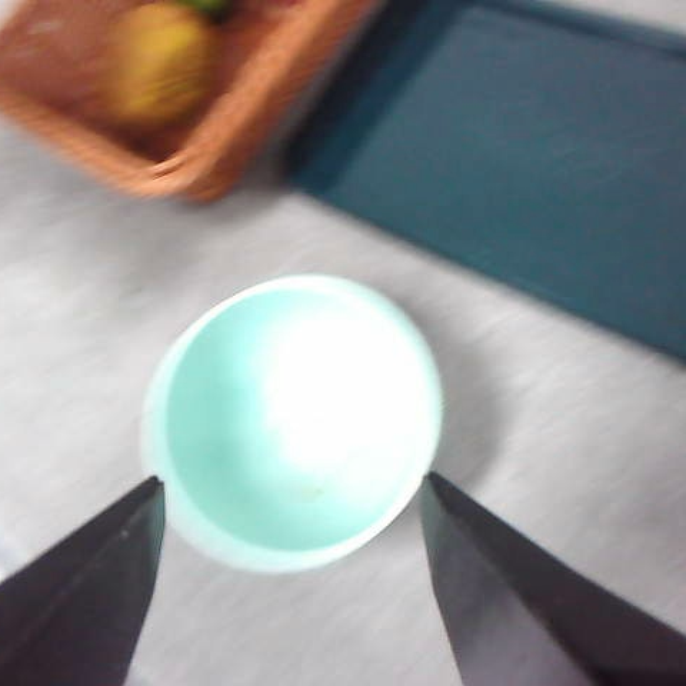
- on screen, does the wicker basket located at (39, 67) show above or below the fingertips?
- In the photo, the wicker basket located at (39, 67) is above the fingertips.
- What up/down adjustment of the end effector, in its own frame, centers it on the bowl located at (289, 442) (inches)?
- Shift 3.5 in down.
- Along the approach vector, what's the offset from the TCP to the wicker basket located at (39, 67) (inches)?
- About 13.7 in.
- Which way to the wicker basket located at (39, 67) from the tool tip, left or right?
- From what I can see, left.
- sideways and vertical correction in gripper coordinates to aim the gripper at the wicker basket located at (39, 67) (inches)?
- Go 6.3 in left and 3.4 in up.
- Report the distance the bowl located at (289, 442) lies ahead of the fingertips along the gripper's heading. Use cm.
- 17.2 cm in the pointing direction.
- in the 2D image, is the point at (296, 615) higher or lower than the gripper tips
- In the 2D image, the point at (296, 615) appears lower than the gripper tips.
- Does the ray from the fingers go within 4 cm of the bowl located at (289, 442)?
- no
